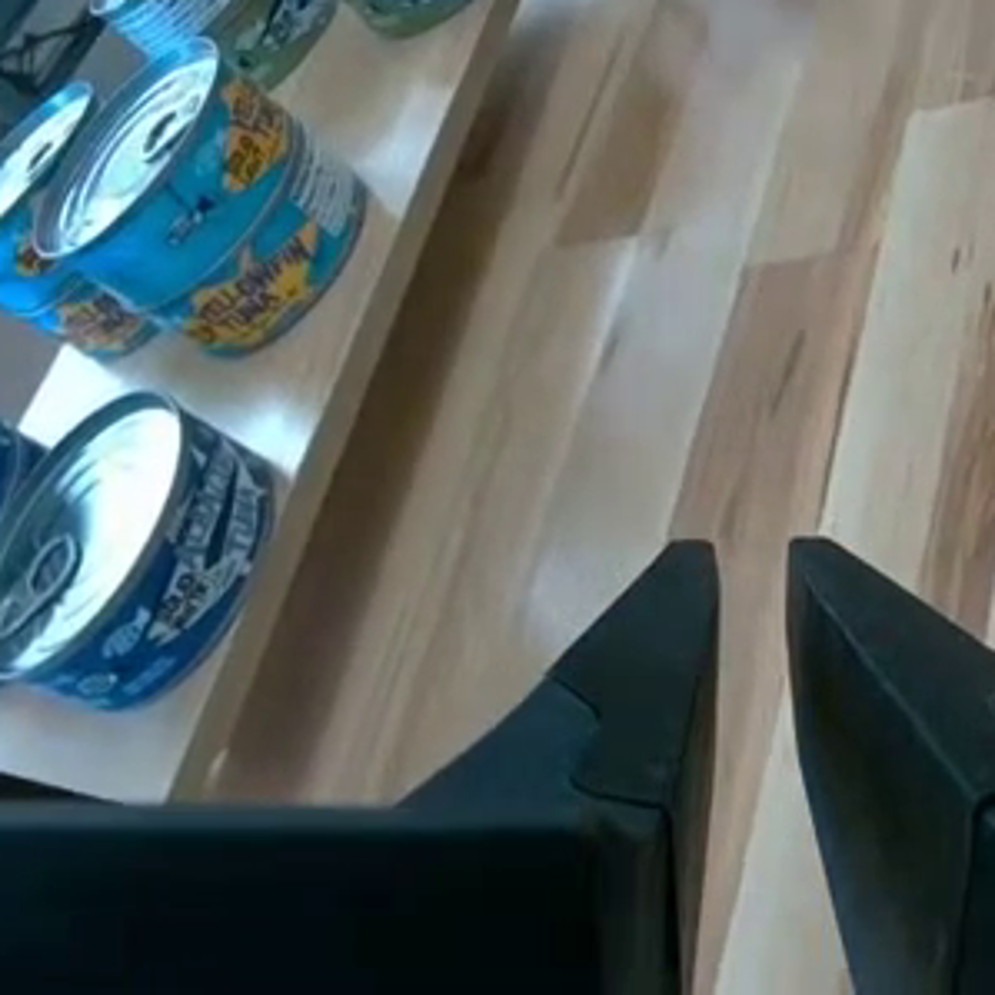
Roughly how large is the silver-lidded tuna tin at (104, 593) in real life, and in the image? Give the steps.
Physical size ~ 7.6 cm
Edges: (49, 688), (205, 424)
Apparent size = sqrt((205 - 49)**2 + (688 - 424)**2) = 307 px
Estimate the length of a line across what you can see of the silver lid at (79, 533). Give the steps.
Physical size ~ 8.1 cm
Edges: (0, 672), (156, 401)
Apparent size = sqrt((156 - 0)**2 + (672 - 401)**2) = 313 px
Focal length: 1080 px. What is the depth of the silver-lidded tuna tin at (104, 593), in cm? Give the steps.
Distance = focal length * physical size / apparent size = 1080 * 7.6 / 307 = 26.7 cm
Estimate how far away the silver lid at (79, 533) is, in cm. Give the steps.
Distance = focal length * physical size / apparent size = 1080 * 8.1 / 313 = 27.9 cm
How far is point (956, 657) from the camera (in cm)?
7.8
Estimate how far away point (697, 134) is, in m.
0.367
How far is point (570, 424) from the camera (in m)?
0.326
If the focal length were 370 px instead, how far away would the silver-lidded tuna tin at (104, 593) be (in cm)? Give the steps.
Distance = focal length * physical size / apparent size = 370 * 7.6 / 307 = 9.2 cm
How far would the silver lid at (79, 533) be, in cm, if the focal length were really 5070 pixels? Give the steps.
Distance = focal length * physical size / apparent size = 5070 * 8.1 / 313 = 131.2 cm
